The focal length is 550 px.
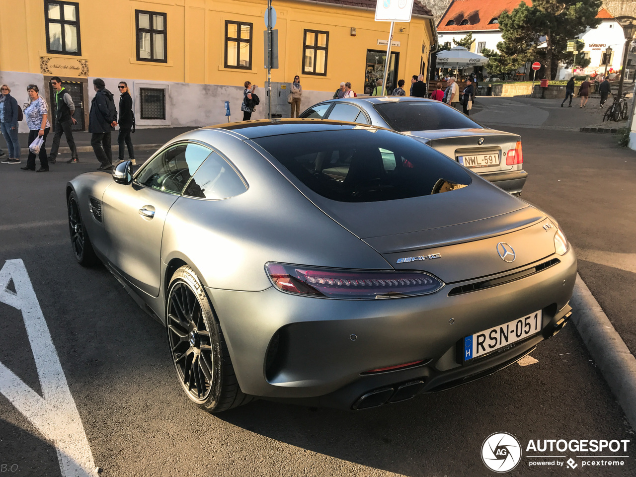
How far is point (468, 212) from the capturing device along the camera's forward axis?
2.68 metres

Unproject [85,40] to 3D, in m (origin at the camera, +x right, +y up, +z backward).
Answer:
(-8.24, 7.03, -19.38)

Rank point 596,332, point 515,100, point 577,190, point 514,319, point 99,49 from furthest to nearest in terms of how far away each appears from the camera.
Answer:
point 515,100 > point 99,49 > point 577,190 > point 596,332 > point 514,319

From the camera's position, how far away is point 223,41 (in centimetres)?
2169

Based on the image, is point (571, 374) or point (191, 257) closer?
point (191, 257)

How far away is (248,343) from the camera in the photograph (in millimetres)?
2332

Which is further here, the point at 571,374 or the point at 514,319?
the point at 571,374

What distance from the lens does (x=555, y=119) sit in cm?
2573

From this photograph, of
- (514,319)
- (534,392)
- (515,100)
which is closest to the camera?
(514,319)

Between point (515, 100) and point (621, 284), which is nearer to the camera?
point (621, 284)

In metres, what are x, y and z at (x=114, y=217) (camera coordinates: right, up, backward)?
(-1.45, 0.15, -3.88)

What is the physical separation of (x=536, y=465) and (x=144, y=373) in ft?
7.09

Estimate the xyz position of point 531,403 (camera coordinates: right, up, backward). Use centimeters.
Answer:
(115, -89, -294)

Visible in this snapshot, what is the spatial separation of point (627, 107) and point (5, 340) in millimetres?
25124

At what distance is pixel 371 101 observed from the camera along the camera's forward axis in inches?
283

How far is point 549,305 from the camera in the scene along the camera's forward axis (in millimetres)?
2672

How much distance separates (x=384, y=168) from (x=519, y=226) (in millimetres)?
805

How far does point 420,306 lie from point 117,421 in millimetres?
1655

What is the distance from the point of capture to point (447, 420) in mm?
2779

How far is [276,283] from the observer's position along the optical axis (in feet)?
7.36

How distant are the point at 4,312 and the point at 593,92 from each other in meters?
50.3

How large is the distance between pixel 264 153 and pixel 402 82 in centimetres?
1416

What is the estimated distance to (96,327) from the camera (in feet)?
12.5
